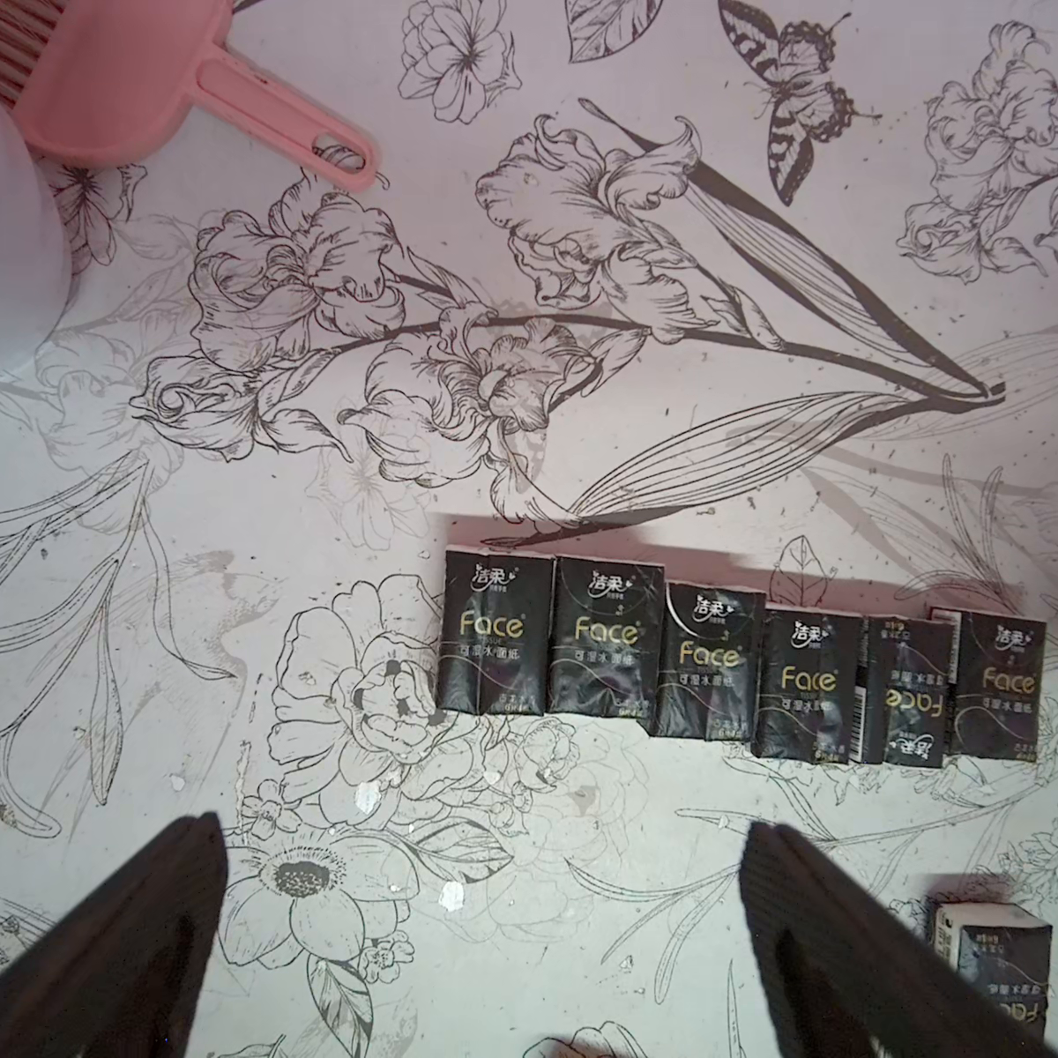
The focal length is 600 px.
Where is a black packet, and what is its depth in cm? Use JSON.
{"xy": [494, 644], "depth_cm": 24.3}
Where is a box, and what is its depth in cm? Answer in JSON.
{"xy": [711, 633], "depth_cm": 25.3}
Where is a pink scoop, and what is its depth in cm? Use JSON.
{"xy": [136, 60], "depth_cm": 24.4}
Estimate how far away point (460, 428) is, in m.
0.264
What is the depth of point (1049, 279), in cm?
29.7
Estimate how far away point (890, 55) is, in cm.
28.8
